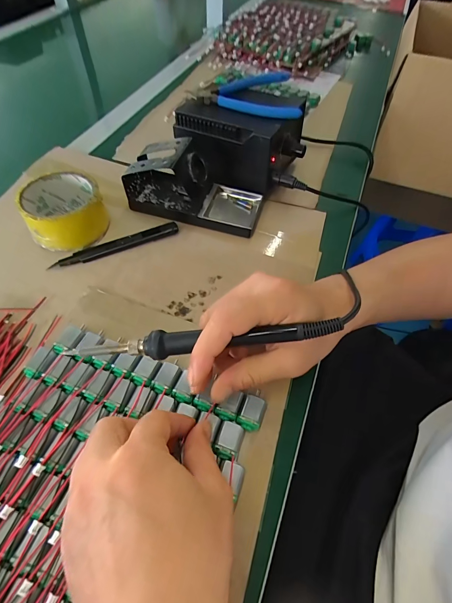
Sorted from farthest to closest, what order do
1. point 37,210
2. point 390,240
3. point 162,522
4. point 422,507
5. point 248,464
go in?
point 390,240, point 37,210, point 422,507, point 248,464, point 162,522

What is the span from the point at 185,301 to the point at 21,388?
0.532ft

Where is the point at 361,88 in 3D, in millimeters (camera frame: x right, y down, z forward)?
(328, -516, 774)

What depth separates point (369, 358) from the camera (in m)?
0.508

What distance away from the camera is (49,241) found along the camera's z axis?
1.158 ft

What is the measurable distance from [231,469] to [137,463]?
104 mm

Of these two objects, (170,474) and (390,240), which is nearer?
(170,474)

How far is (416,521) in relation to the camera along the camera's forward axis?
0.288m

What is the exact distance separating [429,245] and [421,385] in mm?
262

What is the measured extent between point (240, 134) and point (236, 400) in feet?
0.991

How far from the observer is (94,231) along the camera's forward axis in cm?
36.2

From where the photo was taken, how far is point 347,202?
424mm

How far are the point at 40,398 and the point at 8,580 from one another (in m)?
0.113

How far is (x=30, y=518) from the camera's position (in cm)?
21.6

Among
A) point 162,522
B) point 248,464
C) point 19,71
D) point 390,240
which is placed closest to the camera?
point 162,522

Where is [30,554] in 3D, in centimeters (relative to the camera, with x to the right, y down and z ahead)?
(-12.6, 16.3, 20.5)

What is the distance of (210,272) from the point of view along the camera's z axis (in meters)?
0.356

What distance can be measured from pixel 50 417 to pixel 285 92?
2.110 feet

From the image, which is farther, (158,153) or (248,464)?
(158,153)

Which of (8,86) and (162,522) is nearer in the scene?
(162,522)

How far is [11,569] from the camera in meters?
0.201

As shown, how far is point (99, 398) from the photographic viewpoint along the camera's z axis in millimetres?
263

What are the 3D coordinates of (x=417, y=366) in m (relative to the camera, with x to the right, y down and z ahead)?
(0.303, 0.102, 0.504)
